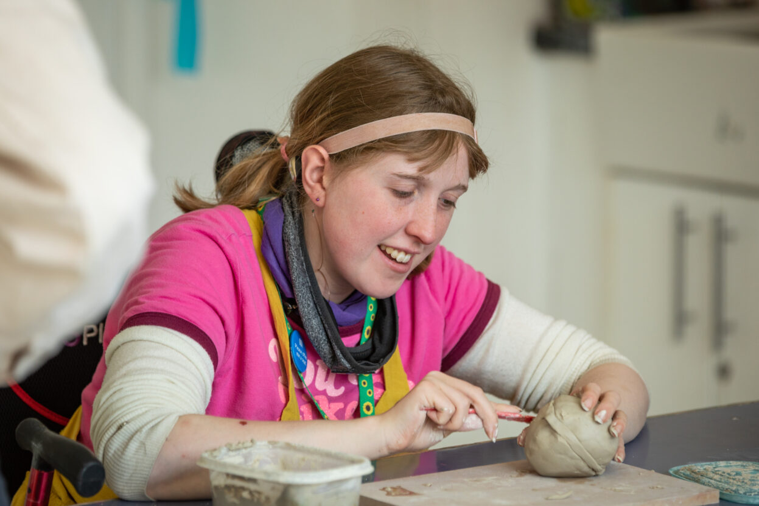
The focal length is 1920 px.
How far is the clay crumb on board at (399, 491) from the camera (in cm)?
172.8
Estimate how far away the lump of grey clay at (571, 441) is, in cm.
180.5
